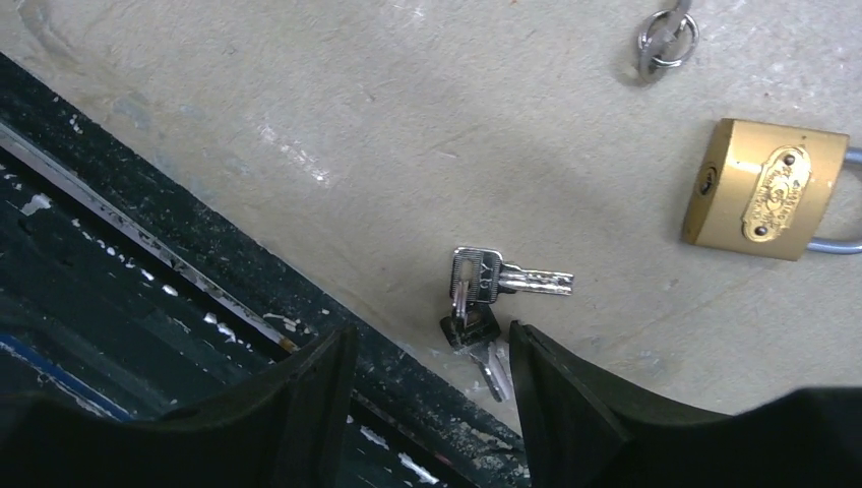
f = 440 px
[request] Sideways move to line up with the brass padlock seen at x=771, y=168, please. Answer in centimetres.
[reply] right by 9.2
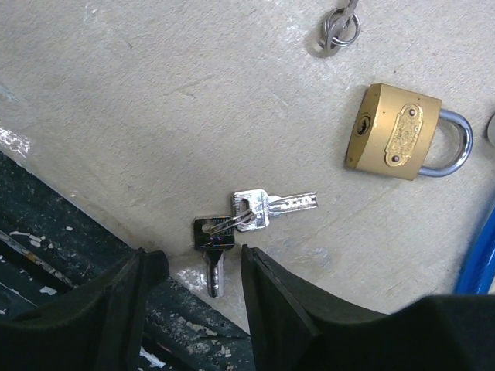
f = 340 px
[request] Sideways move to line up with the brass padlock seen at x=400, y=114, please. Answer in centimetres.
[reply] right by 8.5
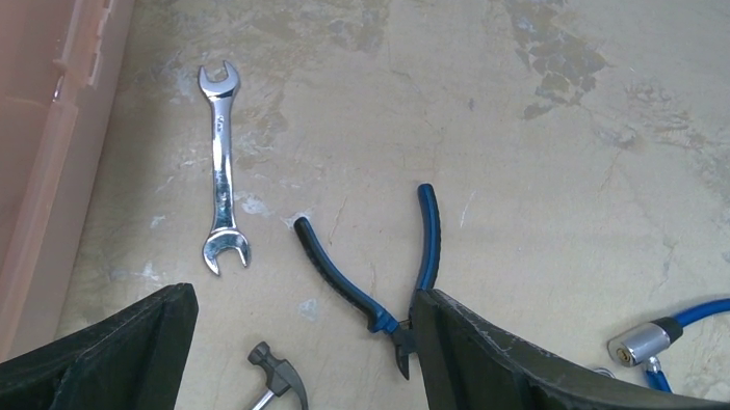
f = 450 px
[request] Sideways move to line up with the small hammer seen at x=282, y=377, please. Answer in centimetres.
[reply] left by 2.4
